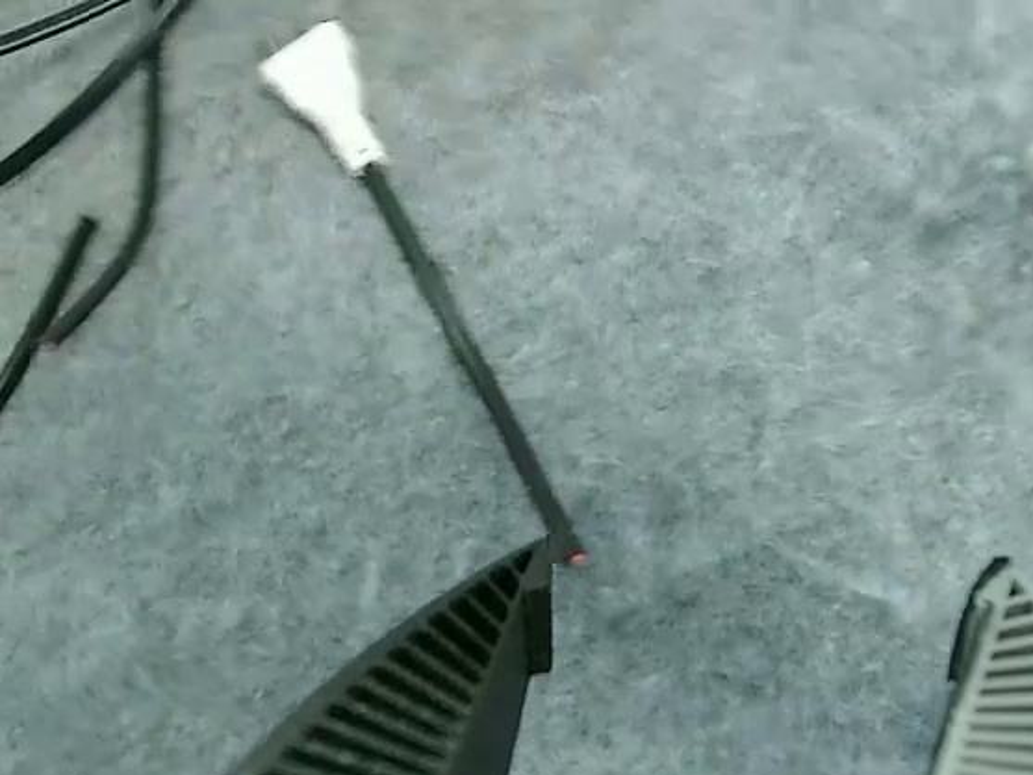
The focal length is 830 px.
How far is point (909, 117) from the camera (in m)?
0.200
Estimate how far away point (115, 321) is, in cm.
23.4
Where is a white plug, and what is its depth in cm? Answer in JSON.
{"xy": [310, 73], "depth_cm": 22.1}
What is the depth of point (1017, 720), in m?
0.088
